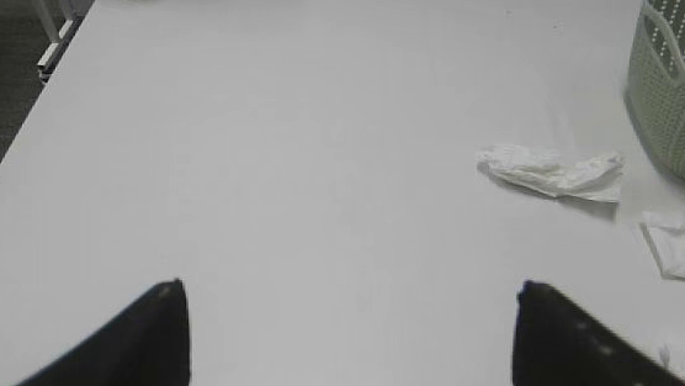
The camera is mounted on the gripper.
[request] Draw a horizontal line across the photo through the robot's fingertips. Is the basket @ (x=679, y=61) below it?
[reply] no
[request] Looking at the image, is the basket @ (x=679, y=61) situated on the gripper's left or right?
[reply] right
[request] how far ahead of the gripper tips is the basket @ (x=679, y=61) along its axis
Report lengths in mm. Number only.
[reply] 309
